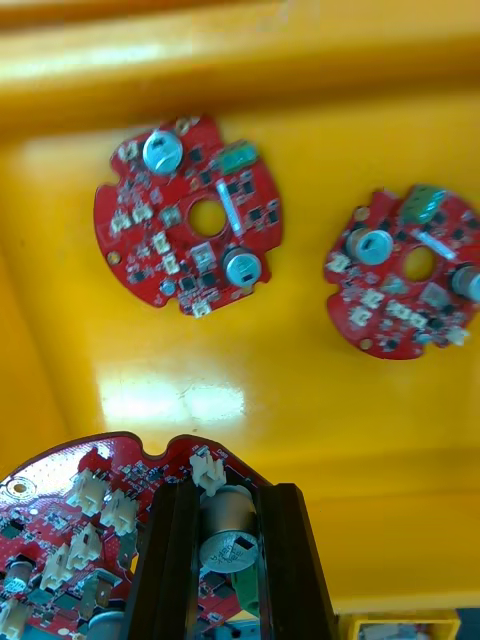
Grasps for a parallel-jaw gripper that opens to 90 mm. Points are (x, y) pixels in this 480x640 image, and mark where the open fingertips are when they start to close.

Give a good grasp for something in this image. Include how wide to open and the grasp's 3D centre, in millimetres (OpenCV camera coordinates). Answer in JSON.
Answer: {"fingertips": [[327, 227], [381, 279]], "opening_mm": 39, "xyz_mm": [61, -27, 192]}

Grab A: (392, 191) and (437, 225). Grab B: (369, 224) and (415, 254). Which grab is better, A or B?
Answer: A

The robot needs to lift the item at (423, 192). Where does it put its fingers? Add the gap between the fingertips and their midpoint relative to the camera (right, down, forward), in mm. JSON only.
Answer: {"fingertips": [[392, 185], [443, 222]], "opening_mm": 32, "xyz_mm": [91, -51, 189]}

